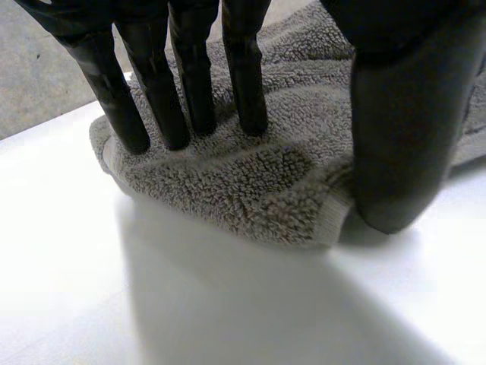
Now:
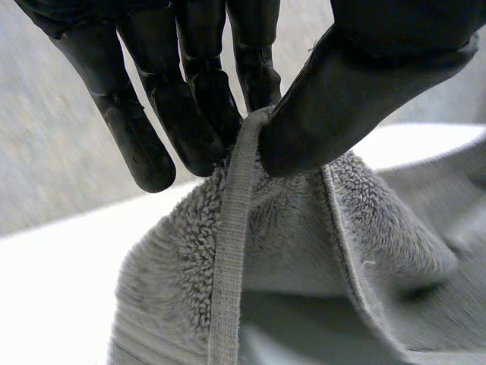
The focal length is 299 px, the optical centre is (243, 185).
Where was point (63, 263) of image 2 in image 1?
[36, 157]
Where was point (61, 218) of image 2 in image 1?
[33, 124]
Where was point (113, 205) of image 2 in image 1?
[86, 105]
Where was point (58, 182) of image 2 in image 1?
[17, 84]
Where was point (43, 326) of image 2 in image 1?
[20, 207]
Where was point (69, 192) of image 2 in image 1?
[32, 93]
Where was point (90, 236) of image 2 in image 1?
[63, 132]
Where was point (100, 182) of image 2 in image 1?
[65, 80]
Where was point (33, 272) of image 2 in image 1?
[7, 169]
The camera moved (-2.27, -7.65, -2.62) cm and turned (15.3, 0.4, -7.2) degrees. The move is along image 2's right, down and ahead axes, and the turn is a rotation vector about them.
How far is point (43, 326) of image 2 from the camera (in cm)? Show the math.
Match in image 1: (20, 207)
Lens distortion: small
Corrected for the turn = (20, 207) rotated by (-15.3, -0.4, 7.2) degrees = (0, 260)
Shift in y = 260 − 326 = -66 px
Pixels from centre = 260 − 185 = 75 px
Depth = (focal length × move down − pixels from centre × move ahead) / shift = (299 × (-7.65) − 75 × (-2.62)) / (-66) = (-2287.35 − (-196.5)) / (-66) = -2090.85 / (-66) = 31.7 cm
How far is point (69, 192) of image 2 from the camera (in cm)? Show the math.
Match in image 1: (32, 93)
Lens distortion: small
Corrected for the turn = (32, 93) rotated by (-15.3, -0.4, 7.2) degrees = (48, 151)
Shift in y = 151 − 192 = -41 px
Pixels from centre = 151 − 185 = -34 px
Depth = (focal length × move down − pixels from centre × move ahead) / shift = (299 × (-7.65) − (-34) × (-2.62)) / (-41) = (-2287.35 − 89.08) / (-41) = -2376.43 / (-41) = 58.0 cm
